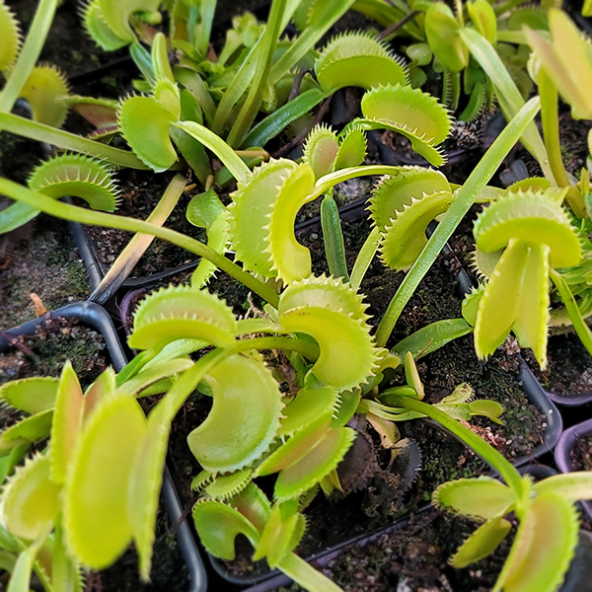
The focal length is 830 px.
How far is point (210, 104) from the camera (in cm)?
22.6
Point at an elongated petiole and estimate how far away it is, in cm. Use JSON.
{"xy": [455, 215], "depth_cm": 17.6}
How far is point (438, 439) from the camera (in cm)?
18.6
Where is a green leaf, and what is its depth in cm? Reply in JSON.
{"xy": [103, 481], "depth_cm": 13.3}
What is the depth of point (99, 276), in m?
0.21
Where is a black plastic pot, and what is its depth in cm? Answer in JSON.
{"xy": [374, 536], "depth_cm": 17.2}
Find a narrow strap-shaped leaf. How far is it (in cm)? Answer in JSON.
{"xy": [506, 92], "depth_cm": 19.8}
